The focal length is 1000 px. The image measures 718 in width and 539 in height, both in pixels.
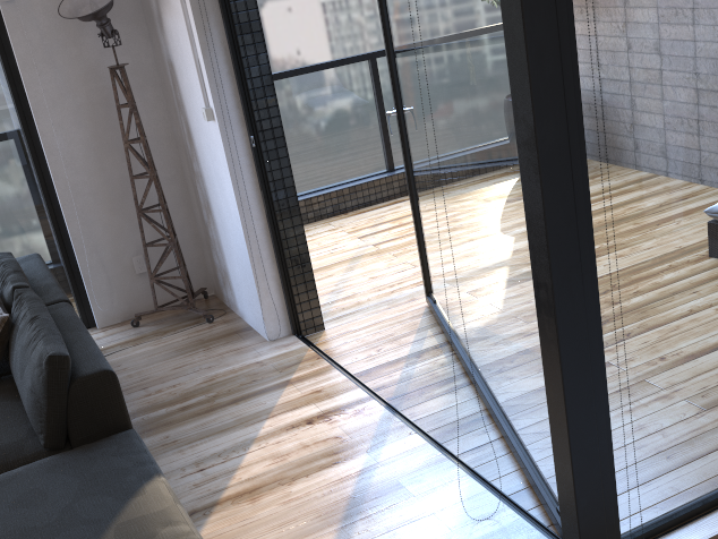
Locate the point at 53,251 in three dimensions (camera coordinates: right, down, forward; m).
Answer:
(-1.68, -0.09, 5.73)

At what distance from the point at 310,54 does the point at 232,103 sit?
38.5 metres

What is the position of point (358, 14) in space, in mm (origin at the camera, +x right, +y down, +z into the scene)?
(21, -10435, 42069)

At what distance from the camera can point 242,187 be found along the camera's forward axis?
496 centimetres

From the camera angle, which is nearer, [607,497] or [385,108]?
[607,497]

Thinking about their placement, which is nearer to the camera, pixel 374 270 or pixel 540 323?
pixel 540 323

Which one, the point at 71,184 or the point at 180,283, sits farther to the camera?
the point at 180,283

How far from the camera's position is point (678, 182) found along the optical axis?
9.14 feet

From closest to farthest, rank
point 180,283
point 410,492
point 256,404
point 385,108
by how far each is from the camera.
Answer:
1. point 410,492
2. point 256,404
3. point 180,283
4. point 385,108

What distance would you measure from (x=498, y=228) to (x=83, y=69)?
3.07 meters

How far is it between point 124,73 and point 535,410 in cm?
307

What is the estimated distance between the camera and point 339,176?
7445 mm

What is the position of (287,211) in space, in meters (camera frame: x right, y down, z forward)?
(-0.35, -0.29, 5.08)

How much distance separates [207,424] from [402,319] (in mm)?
1290

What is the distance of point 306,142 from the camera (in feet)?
23.9

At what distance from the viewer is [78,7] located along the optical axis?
523cm

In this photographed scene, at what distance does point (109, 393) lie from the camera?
144 inches

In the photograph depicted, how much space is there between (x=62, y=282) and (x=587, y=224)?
387cm

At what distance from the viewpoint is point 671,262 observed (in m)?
2.84

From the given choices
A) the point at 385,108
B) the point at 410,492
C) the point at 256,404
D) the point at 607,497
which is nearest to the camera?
the point at 607,497

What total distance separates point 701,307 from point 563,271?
0.57m

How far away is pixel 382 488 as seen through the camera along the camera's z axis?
11.9ft

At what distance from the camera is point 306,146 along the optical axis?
7.29m
